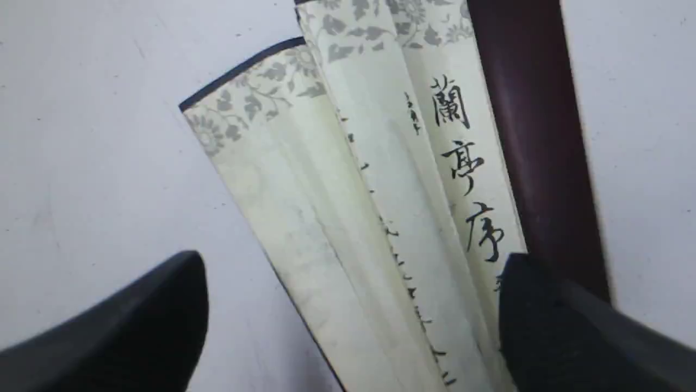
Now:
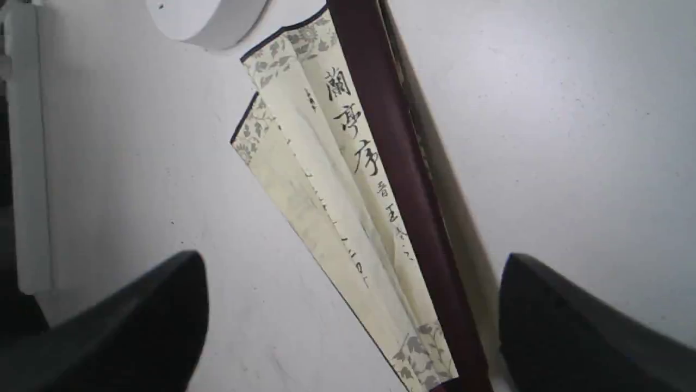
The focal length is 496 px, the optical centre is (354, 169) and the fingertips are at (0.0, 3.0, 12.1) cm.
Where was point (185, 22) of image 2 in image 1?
out of view
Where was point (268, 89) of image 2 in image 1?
[340, 68]
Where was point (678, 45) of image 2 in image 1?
out of view
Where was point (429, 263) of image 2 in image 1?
out of view
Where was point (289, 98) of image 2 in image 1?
[377, 97]
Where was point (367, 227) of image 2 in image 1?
[484, 345]
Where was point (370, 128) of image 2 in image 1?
[514, 196]
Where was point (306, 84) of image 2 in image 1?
[409, 86]
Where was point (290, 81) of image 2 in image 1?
[383, 72]
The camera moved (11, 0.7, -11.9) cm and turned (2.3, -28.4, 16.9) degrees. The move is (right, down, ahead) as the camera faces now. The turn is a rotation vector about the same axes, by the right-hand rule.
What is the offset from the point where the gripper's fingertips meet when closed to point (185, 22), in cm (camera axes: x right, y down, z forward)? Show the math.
In image 1: out of view, so can't triangulate
Depth ≈ 32.1 cm
Right of the camera = (x - centre x) · depth / focal length = (185 - 354) · 32.1 / 496 = -10.9 cm
Down from the camera = (y - centre y) · depth / focal length = (22 - 169) · 32.1 / 496 = -9.5 cm
From the fingertips = (right, down, depth) - fingertips = (-10.9, -9.5, 32.1) - (0.0, 3.0, 12.1) = (-10.9, -12.5, 20.0) cm
Between the fingers? no
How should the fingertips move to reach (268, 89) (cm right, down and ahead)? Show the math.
In image 1: (340, 68)
Lens distortion: small
Corrected for the turn = (340, 68) rotated by (-2.3, 28.4, -16.9) degrees = (569, 50)
Parallax in x = 569 - 268 = 301 px
Pixels from centre = 569 - 354 = 215 px
Depth = (focal length · move right - pixels from centre · move ahead) / parallax = (496 · 11 - 215 · (-11.9)) / 301 = (5456 - (-2558.5)) / 301 = 8014.5 / 301 = 26.6 cm
Right of the camera = (x - centre x) · depth / focal length = (268 - 354) · 26.6 / 496 = -4.6 cm
Down from the camera = (y - centre y) · depth / focal length = (89 - 169) · 26.6 / 496 = -4.3 cm
From the fingertips = (right, down, depth) - fingertips = (-4.6, -4.3, 26.6) - (0.0, 3.0, 12.1) = (-4.6, -7.3, 14.5) cm
Between the fingers? no
